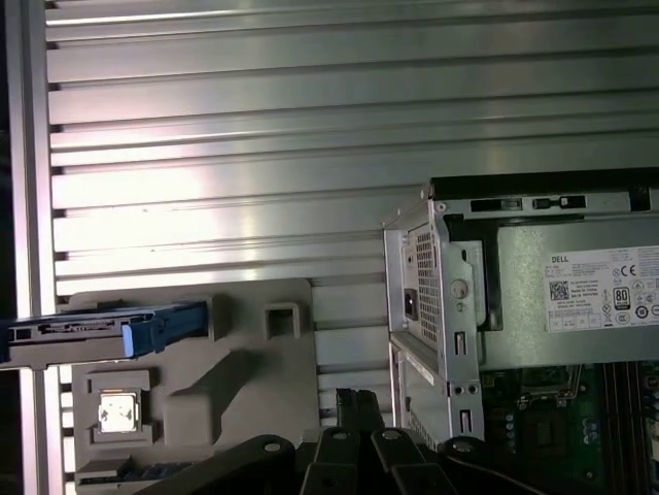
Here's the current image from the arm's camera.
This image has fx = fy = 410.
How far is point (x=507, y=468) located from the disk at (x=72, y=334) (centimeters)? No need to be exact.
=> 22 centimeters
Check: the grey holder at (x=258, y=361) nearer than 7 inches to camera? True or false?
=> False
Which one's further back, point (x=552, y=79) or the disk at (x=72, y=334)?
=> Point (x=552, y=79)
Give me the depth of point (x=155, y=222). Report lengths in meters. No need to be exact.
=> 0.37 meters
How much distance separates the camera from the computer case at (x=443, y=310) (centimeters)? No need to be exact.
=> 20 centimeters
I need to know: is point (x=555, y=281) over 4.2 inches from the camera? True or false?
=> True
